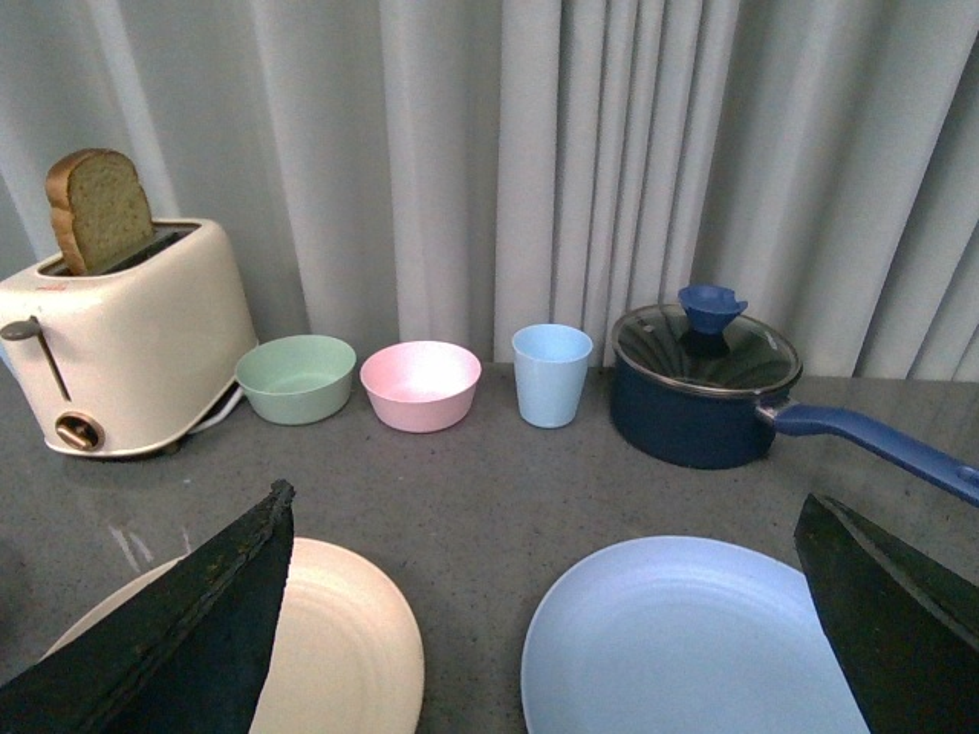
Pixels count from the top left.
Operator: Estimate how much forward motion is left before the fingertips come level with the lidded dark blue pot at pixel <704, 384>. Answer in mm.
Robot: 354 mm
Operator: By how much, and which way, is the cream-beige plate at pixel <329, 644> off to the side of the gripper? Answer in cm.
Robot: left by 10.8 cm
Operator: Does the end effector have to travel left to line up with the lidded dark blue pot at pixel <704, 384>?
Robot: no
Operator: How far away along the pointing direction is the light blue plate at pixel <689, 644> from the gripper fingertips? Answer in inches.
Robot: 6.7 in
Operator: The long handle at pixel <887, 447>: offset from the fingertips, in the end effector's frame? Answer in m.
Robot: right by 0.269 m, down by 0.186 m, forward by 0.266 m
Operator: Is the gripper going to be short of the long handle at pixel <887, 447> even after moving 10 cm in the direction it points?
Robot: yes
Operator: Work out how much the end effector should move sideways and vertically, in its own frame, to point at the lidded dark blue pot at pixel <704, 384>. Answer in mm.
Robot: right by 167 mm, down by 188 mm
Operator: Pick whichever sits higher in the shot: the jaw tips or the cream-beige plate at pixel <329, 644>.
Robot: the jaw tips
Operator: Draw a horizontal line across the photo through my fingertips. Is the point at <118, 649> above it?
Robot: no
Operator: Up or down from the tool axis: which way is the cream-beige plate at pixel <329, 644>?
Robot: down
